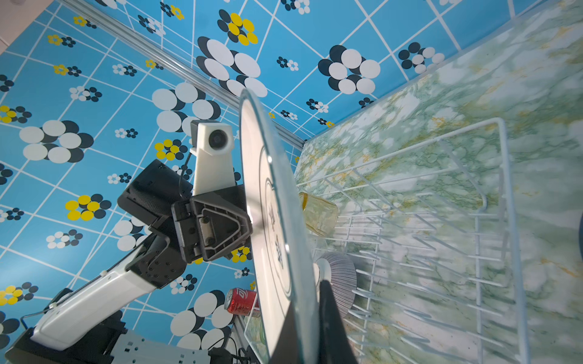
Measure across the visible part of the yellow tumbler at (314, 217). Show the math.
True size ≈ 7.6 cm
Edges: (310, 230), (321, 198)
Size in pixels = √((321 - 310)² + (230 - 198)²) = 34 px
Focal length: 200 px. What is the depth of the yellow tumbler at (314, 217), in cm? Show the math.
Distance from the camera = focal length × true size / size in pixels = 200 × 7.6 / 34 = 44.7 cm
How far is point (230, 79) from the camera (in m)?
0.78
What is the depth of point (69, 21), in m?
0.66
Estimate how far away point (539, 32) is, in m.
0.30
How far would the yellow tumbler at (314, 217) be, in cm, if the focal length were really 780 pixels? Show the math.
Distance from the camera = focal length × true size / size in pixels = 780 × 7.6 / 34 = 174.4 cm
